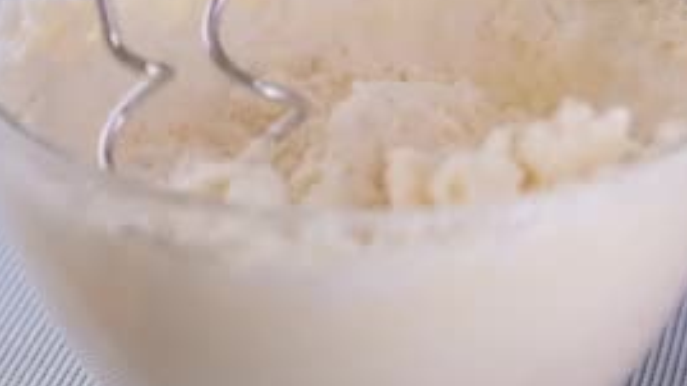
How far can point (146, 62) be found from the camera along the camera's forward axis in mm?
706

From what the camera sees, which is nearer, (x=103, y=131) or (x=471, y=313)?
(x=471, y=313)

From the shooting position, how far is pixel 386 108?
0.70 m

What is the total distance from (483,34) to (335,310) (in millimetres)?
207

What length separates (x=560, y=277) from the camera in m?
0.62

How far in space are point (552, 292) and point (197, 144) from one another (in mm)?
178

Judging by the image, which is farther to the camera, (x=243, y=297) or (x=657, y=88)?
(x=657, y=88)

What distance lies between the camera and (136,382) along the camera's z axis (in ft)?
2.23

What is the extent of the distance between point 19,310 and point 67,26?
15 cm

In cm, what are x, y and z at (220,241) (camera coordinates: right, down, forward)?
(-4, 1, 60)

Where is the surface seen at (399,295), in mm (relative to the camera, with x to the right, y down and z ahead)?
(18, 32, 601)

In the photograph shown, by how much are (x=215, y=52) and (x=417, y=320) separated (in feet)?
0.53

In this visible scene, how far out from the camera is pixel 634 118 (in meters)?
0.72

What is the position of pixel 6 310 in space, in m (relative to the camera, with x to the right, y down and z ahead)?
(-0.15, 0.05, 0.84)

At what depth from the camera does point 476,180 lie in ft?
2.02

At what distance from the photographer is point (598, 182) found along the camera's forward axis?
0.60 meters

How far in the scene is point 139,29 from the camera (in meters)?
0.78

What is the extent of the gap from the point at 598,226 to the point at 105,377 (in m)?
0.20

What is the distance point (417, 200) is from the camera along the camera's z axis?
624 mm

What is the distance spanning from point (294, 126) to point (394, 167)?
0.10 meters
